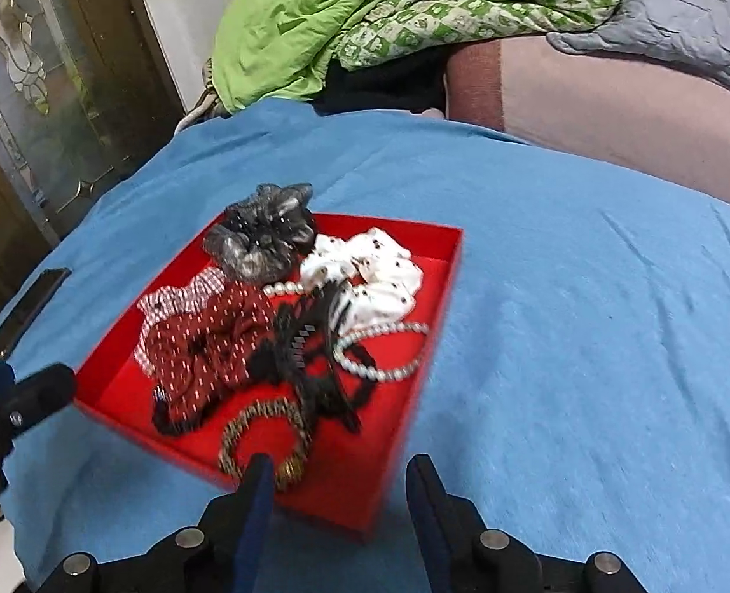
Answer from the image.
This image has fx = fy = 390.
Please tell me whether the spot at (x=469, y=361) or the spot at (x=606, y=115) is farther from the camera.
Answer: spot at (x=606, y=115)
Compare the depth of the spot at (x=643, y=569) and the spot at (x=470, y=511). Which is farther?
Answer: spot at (x=643, y=569)
How far from the camera would you say the spot at (x=669, y=371) is in m? Digits only.
Answer: 0.214
depth of the spot at (x=40, y=493)
Measure in m. Digits only.
Answer: 0.191
Can you measure the spot at (x=643, y=569) to the spot at (x=470, y=511) in m? Digits only.
Answer: 0.154
How far away does the spot at (x=378, y=327) sit from the point where this was shot in m? Digits only.
Answer: 0.265
Calculate the distance from the spot at (x=606, y=115) to the spot at (x=40, y=493). Measure in m. Digits only.
Answer: 0.789
